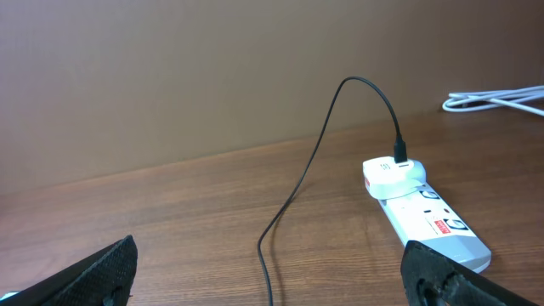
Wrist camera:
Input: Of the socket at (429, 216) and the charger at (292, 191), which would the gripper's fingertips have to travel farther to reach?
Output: charger
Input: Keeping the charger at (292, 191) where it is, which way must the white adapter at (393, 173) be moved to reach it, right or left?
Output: left
